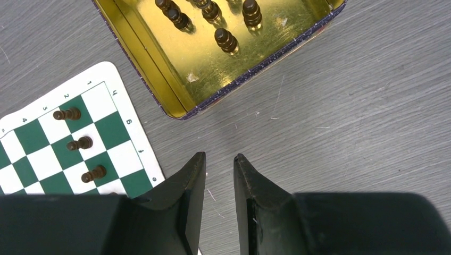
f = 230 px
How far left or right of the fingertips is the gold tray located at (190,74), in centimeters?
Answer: Left 3.1 cm.
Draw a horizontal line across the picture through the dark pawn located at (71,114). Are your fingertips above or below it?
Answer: Below.
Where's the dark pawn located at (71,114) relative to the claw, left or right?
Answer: Left.
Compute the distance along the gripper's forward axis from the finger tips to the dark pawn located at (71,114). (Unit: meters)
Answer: 0.104 m.
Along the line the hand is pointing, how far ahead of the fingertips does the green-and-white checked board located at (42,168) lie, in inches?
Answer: 2.9 in.
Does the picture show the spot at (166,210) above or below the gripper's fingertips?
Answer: Below.
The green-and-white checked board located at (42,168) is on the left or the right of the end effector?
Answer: Left.
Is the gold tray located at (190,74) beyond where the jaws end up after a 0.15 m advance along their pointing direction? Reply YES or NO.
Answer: NO.
